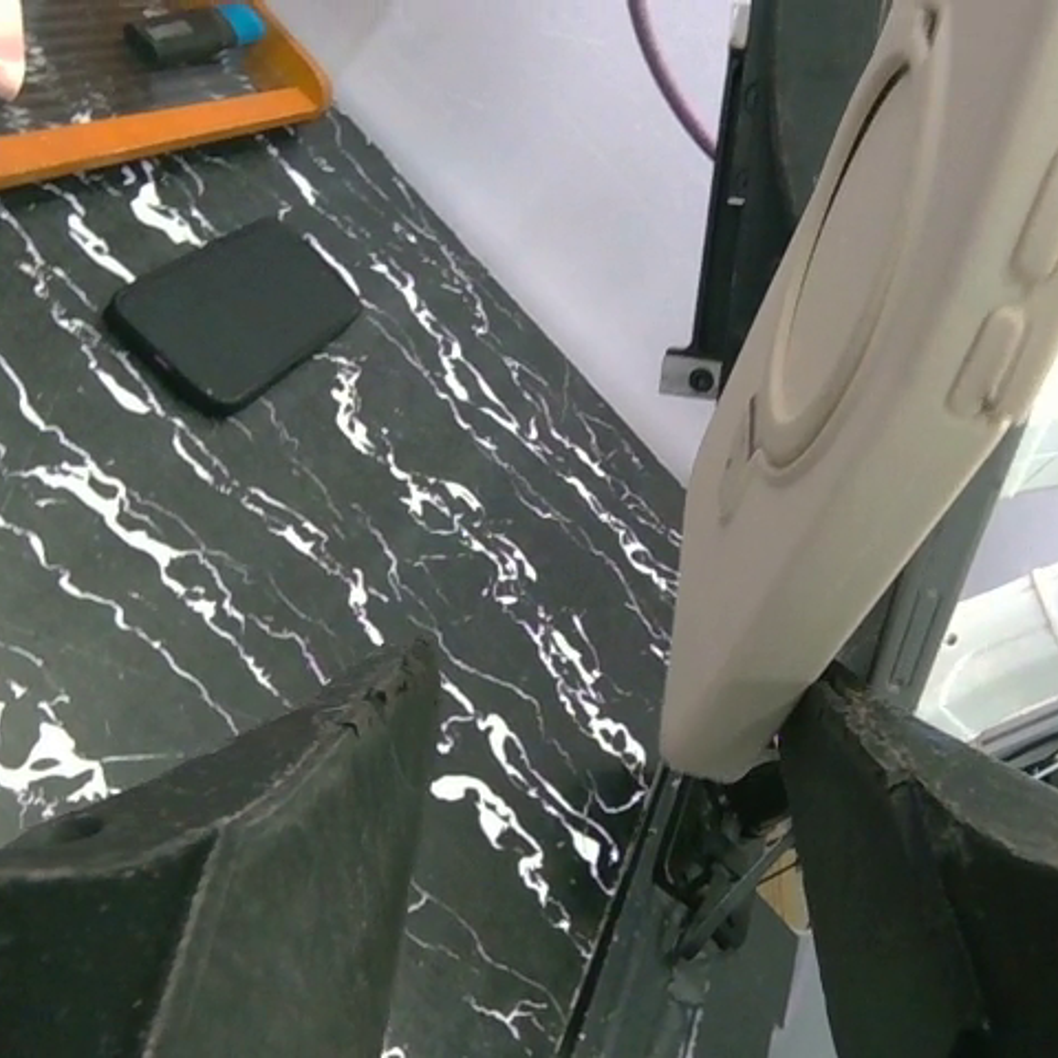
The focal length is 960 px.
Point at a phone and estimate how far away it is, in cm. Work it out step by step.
Pixel: (243, 307)
Endpoints: (190, 253), (283, 376)
Size in pixels = √((283 - 190)² + (376 - 253)²) = 154 px
Physical size ≈ 8.1 cm
Distance = focal length × physical size / size in pixels = 960 × 8.1 / 154 = 50.5 cm
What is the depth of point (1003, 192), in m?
0.079
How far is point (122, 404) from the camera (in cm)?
42.6
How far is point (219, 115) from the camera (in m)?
0.543
